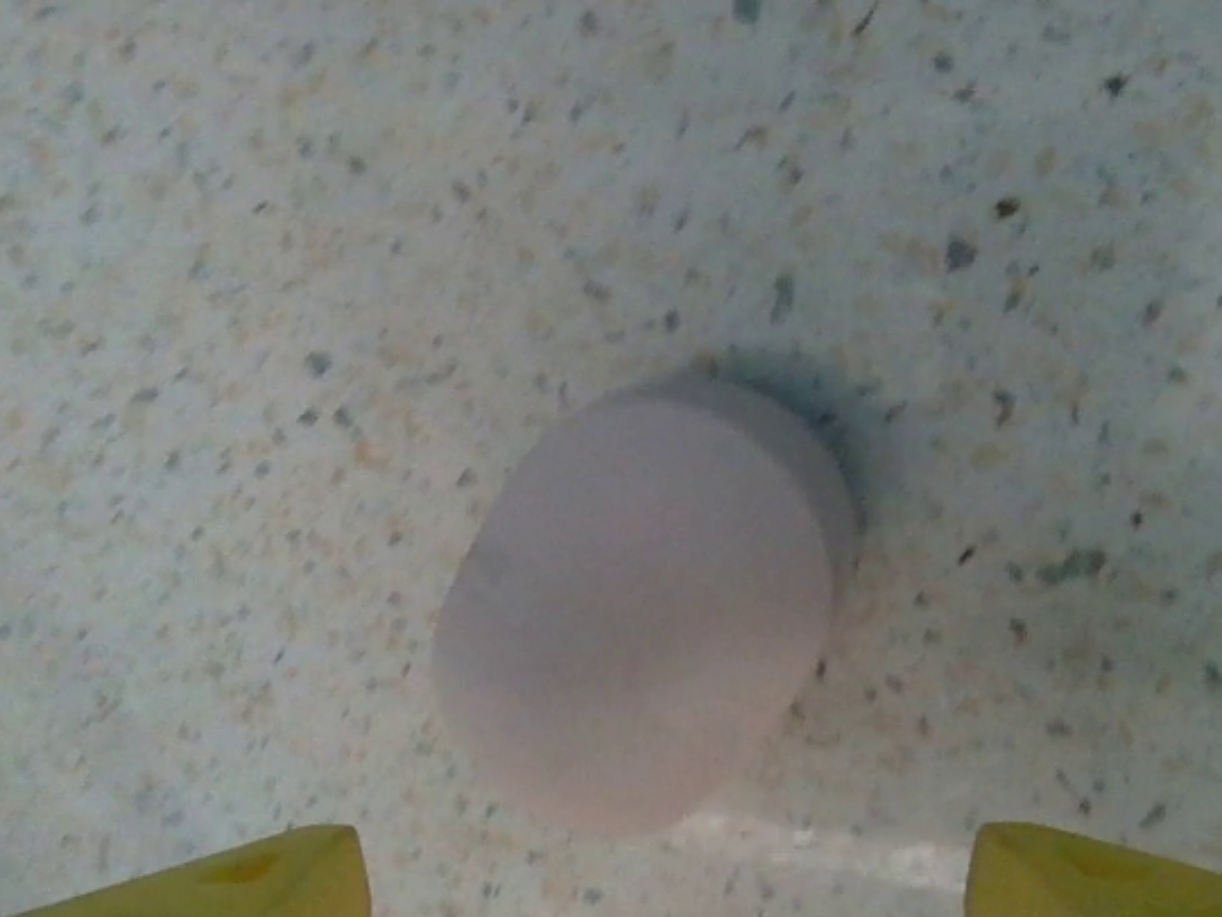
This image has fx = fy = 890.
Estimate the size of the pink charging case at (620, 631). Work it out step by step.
True size ≈ 6.0 cm
Edges: (507, 795), (780, 403)
Size in the image = √((780 - 507)² + (795 - 403)²) = 478 px
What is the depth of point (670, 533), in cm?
9.3
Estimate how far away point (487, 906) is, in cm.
15.7
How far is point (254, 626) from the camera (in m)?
0.157
